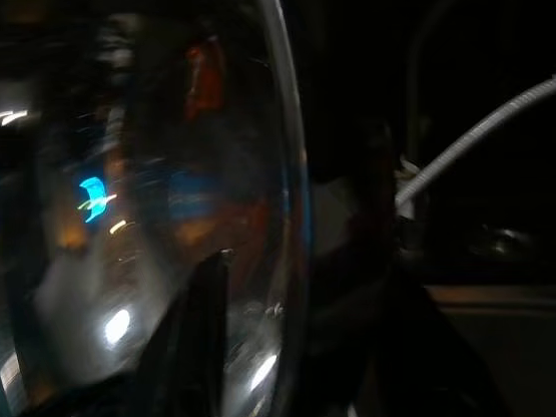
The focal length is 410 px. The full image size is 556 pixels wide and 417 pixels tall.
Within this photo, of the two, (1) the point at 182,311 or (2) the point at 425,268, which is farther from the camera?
(2) the point at 425,268

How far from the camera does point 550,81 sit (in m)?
0.329

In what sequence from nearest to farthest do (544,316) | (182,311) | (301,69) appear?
1. (301,69)
2. (182,311)
3. (544,316)

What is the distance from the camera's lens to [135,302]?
172mm

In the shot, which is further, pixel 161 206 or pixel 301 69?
pixel 161 206

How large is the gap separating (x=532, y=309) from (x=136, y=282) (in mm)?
423

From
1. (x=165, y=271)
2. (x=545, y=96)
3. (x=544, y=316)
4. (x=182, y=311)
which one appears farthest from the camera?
(x=544, y=316)

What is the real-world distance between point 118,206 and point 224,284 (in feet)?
0.357

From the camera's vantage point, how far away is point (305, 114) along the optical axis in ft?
0.198

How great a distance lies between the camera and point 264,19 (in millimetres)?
60

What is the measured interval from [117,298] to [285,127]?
5.81 inches

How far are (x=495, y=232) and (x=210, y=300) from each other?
1.633 ft

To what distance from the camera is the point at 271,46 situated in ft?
0.198

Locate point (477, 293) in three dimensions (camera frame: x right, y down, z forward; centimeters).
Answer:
(21.8, 9.3, 44.6)

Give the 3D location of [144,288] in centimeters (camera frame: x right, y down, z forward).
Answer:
(-5.7, 3.4, 17.0)

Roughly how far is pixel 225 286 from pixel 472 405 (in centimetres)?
5.4

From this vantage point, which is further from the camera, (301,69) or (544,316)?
(544,316)

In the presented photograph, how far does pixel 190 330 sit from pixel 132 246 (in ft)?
0.371

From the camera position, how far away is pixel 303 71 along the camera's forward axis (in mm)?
61

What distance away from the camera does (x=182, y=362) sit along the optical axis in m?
0.070

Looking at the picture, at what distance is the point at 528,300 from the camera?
434 mm

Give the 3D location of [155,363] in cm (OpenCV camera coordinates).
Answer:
(-2.2, 2.7, 7.0)

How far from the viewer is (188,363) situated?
2.75 inches
